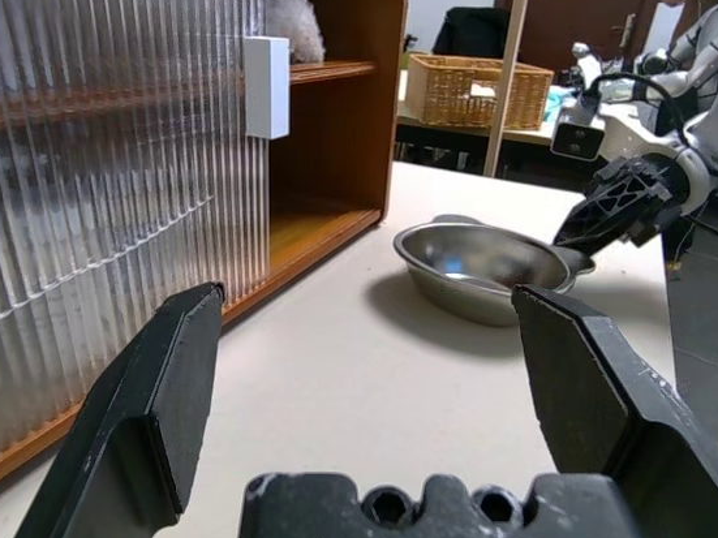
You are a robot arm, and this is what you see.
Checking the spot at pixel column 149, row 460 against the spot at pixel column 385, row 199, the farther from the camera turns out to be the spot at pixel column 385, row 199.
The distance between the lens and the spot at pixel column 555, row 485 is 63 millimetres.
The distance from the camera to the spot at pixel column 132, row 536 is 69 millimetres.
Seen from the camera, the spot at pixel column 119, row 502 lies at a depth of 66 millimetres.
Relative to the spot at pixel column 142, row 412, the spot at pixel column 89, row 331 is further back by 195 millimetres.
